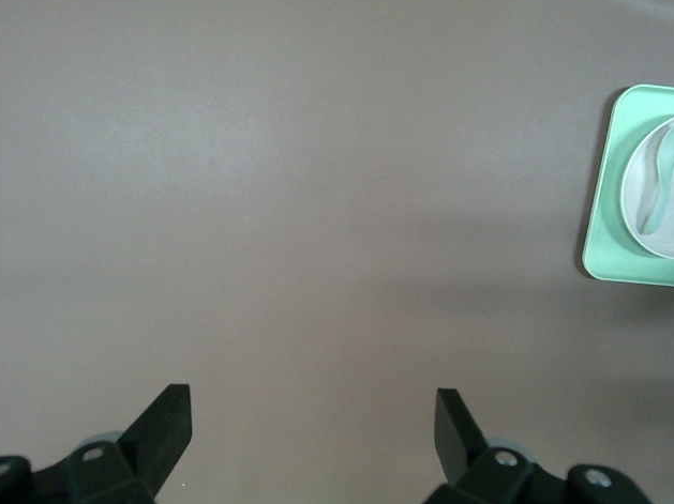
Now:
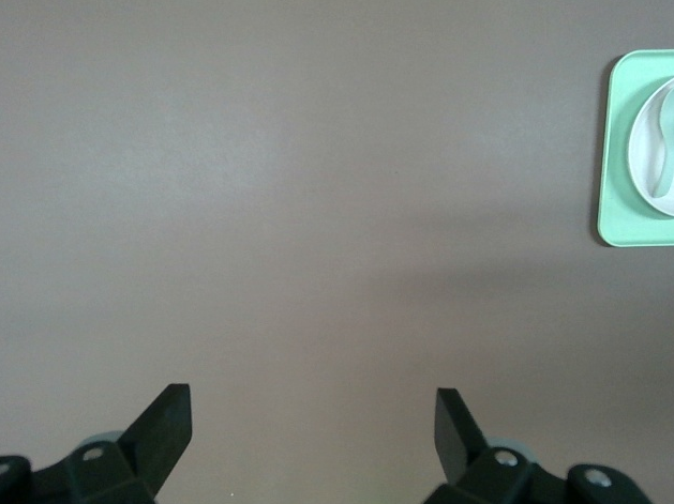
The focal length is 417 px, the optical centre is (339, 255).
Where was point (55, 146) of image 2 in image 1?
[35, 108]
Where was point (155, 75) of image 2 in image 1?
[149, 47]
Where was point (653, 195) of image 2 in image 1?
[641, 232]
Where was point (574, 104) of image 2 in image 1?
[574, 130]
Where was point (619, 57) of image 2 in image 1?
[624, 88]
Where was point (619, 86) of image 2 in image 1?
[621, 118]
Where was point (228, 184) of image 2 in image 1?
[213, 170]
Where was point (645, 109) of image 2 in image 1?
[644, 145]
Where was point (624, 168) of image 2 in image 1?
[615, 201]
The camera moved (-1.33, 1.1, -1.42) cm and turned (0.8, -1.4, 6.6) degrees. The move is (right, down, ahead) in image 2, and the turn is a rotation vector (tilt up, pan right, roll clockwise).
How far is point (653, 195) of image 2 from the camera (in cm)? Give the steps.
In image 1: (641, 232)
Lens distortion: small
Without the rotation = (641, 232) rotated by (-0.8, 1.4, -6.6) degrees = (652, 202)
Disparity in y = 202 - 195 = 7 px, too small to triangulate
Depth by eye ≈ 57.7 cm
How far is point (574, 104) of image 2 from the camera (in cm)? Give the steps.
In image 1: (574, 130)
Lens distortion: small
Without the rotation = (574, 130) rotated by (-0.8, 1.4, -6.6) degrees = (571, 108)
Disparity in y = 108 - 104 = 4 px, too small to triangulate
Depth by eye ≈ 57.0 cm
